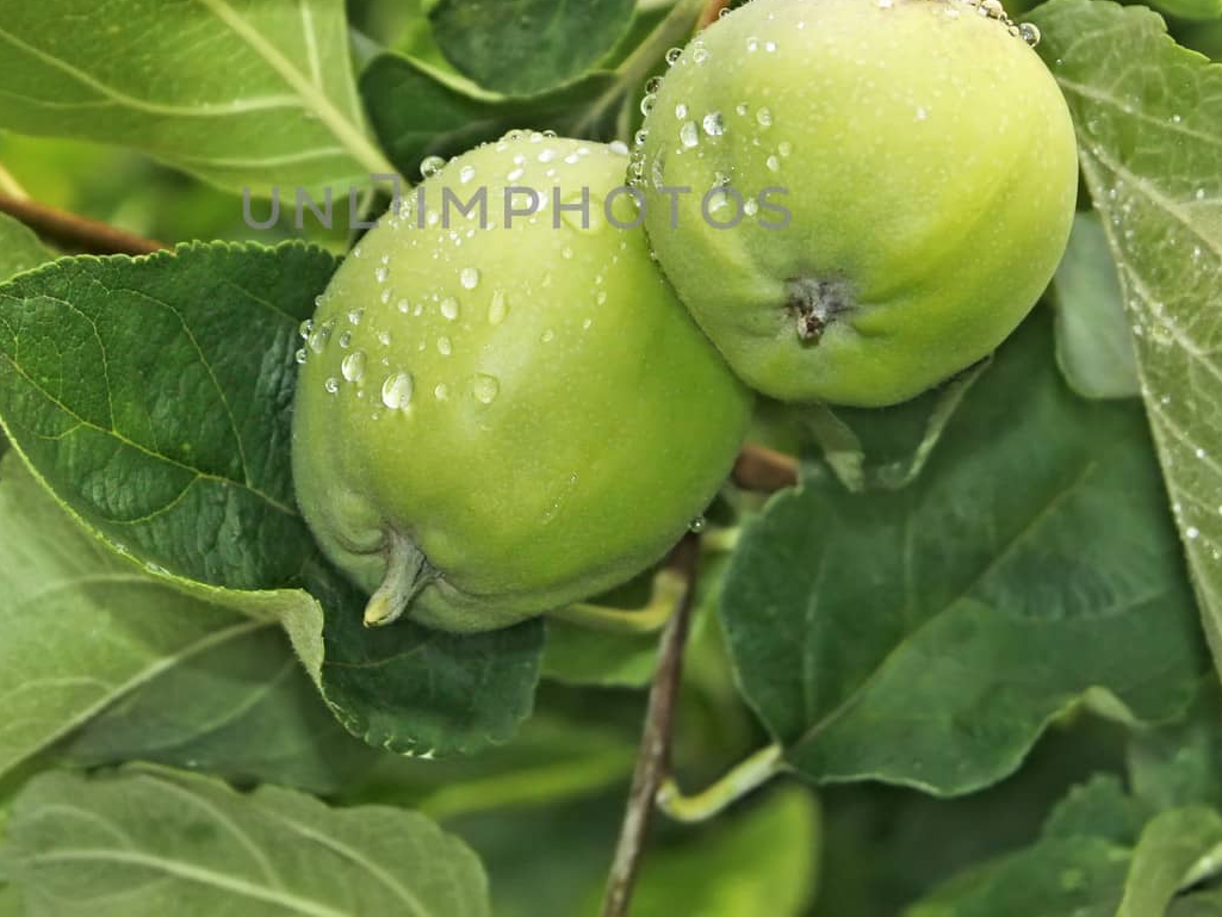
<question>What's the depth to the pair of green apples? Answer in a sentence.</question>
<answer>In camera coordinates, the pair of green apples has a depth of 296 millimeters.</answer>
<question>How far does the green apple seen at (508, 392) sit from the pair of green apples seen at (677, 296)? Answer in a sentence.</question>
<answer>In the real scene, the pair of green apples seen at (677, 296) and the green apple seen at (508, 392) are separated by 22 millimeters, point to point.</answer>
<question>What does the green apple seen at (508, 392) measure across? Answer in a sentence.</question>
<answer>To grasp the green apple seen at (508, 392), the gripper must open about 52 millimeters.</answer>
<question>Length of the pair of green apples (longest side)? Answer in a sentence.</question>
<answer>The length of the pair of green apples is about 88 millimeters.</answer>
